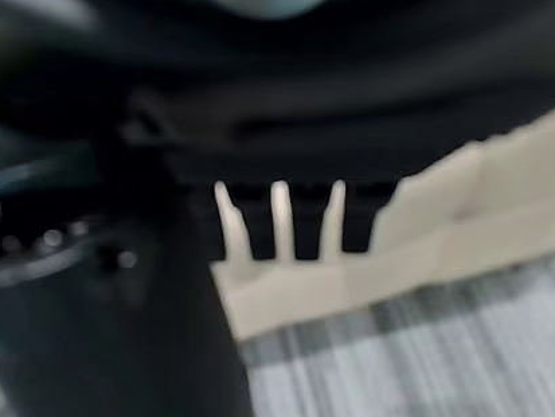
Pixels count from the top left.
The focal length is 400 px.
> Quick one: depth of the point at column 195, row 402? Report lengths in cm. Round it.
8 centimetres
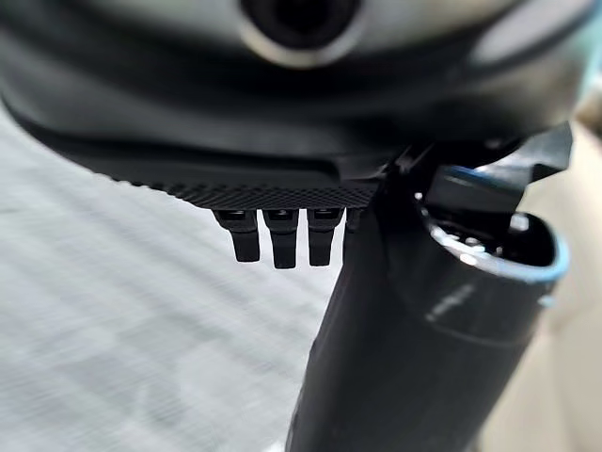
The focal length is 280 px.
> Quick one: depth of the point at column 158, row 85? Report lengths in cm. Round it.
5 centimetres
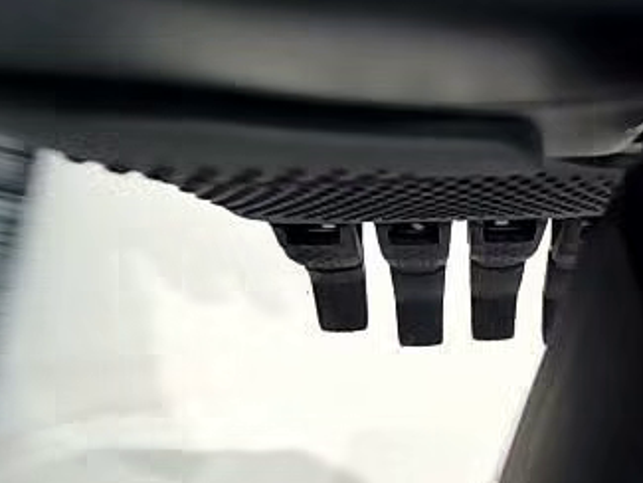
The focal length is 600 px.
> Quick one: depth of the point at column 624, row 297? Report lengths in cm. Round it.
6 centimetres
